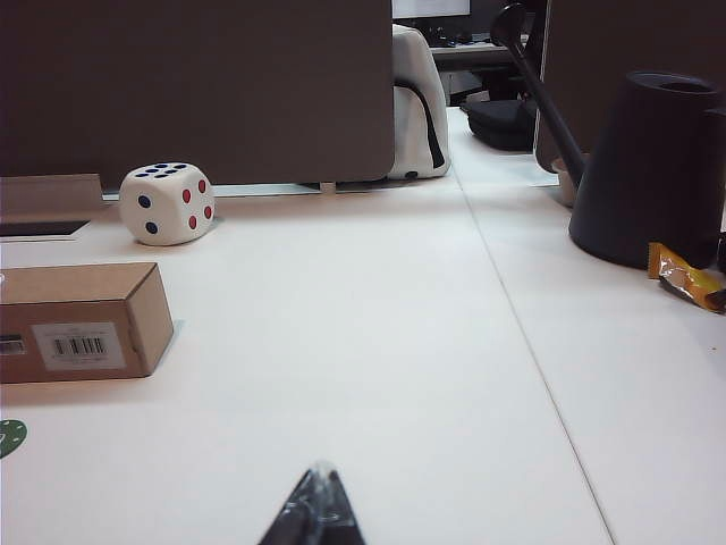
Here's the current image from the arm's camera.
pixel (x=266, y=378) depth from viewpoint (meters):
0.385
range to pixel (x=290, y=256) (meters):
0.584
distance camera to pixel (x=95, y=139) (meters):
0.744
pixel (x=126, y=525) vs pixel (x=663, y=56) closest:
pixel (x=126, y=525)
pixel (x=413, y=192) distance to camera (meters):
0.771
